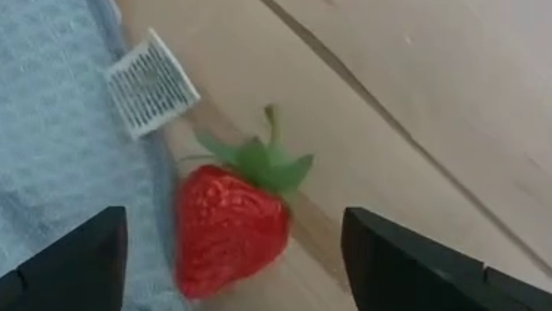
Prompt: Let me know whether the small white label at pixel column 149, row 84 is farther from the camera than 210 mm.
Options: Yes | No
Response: No

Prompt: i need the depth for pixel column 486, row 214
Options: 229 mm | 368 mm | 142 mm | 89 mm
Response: 142 mm

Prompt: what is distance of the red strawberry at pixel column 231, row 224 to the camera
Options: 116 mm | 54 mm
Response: 116 mm

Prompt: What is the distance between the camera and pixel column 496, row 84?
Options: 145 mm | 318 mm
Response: 145 mm

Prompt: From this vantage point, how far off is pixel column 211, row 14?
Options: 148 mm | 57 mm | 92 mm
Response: 148 mm

